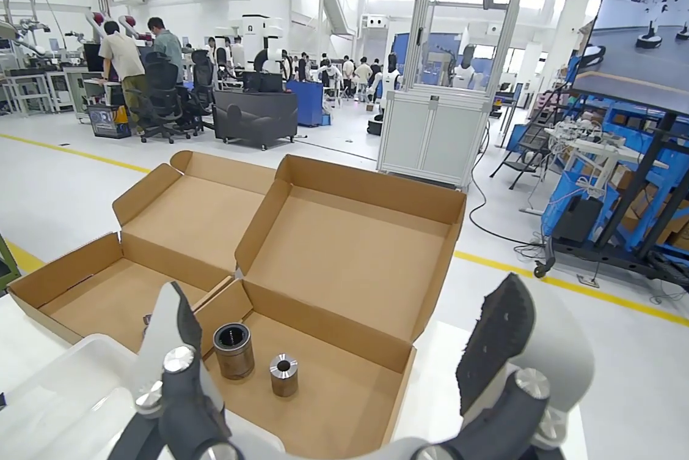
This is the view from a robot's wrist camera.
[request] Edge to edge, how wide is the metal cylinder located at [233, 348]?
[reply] ~0.048 m
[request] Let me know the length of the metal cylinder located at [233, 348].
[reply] ~0.080 m
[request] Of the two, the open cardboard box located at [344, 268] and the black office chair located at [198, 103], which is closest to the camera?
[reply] the open cardboard box
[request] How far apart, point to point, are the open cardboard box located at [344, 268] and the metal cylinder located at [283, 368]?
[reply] ~0.176 m
